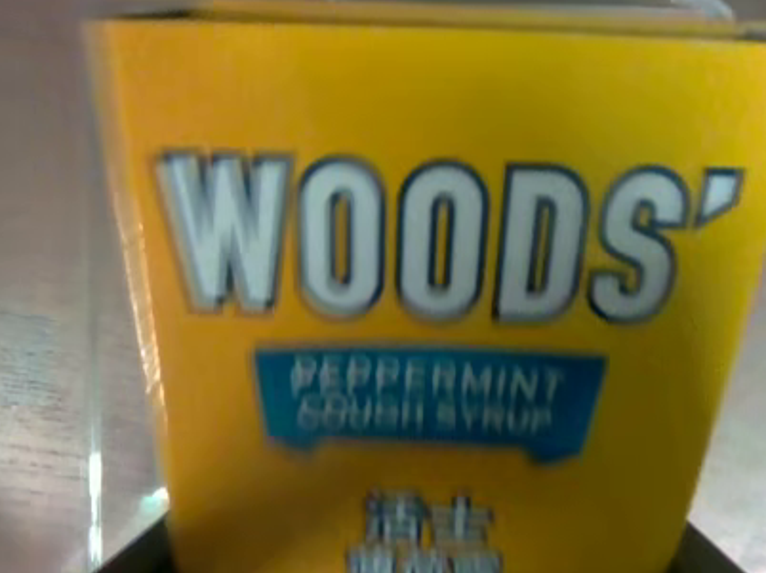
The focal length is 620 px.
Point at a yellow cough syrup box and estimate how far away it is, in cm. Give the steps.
Location: (448, 202)
Edges: (137, 318), (745, 315)
Size in pixels = sqrt((745 - 137)^2 + (318 - 315)^2) = 608 px
Physical size ≈ 6.0 cm
Distance = focal length * physical size / size in pixels = 620 * 6.0 / 608 = 6.1 cm
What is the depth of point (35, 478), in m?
0.202
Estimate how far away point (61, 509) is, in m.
0.203
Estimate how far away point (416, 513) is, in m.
0.067
